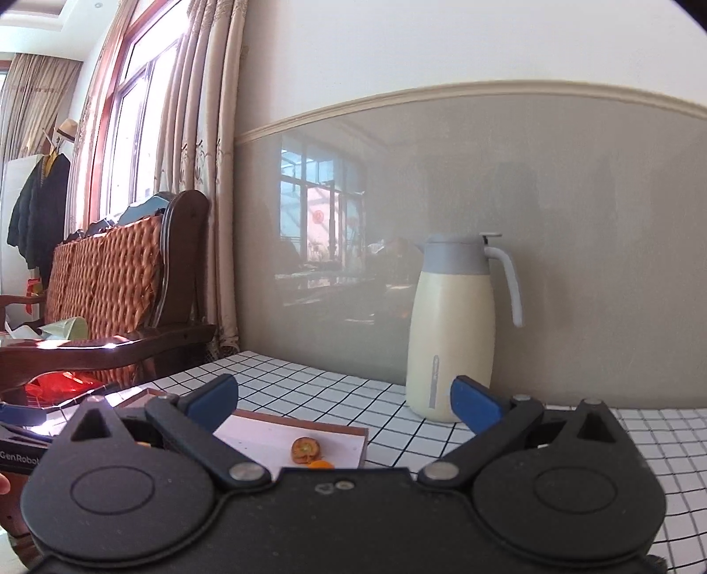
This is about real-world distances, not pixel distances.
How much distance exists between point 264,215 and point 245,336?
1.024 ft

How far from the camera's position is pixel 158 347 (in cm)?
61.8

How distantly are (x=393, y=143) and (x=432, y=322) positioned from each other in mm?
359

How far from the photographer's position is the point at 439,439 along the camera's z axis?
403 millimetres

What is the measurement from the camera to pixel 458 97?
1.645 ft

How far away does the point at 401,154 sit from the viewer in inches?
22.64

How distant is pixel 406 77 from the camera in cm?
55.6

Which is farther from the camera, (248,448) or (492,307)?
(492,307)

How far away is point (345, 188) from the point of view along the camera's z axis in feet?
2.108

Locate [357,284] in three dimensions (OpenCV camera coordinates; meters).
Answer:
(0.023, -0.031, 0.651)

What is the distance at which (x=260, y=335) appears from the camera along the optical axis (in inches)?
31.47

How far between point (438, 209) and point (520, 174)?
0.534ft

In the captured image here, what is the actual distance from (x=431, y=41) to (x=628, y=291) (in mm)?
609

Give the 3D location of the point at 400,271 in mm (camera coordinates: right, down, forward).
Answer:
(100, -52, 605)

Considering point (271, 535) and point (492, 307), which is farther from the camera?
point (492, 307)

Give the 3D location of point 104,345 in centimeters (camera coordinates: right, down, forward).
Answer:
(-47.0, 8.8, 51.3)

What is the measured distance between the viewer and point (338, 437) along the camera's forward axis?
36.2 cm

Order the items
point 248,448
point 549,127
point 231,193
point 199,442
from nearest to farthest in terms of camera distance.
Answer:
point 199,442
point 248,448
point 549,127
point 231,193

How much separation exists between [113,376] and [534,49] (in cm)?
124.3

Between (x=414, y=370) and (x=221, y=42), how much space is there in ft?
3.294

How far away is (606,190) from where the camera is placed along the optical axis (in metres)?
0.398

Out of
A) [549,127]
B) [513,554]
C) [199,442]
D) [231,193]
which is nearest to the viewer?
[513,554]

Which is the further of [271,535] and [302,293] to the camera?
[302,293]
